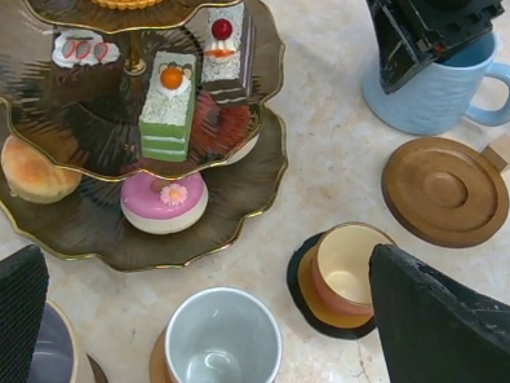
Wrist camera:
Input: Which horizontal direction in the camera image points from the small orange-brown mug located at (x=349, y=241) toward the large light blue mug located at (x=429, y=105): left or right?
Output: right
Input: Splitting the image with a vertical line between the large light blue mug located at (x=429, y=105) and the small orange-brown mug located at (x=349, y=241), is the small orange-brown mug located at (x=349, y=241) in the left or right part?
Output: left
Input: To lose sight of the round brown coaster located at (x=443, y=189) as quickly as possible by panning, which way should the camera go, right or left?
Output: left
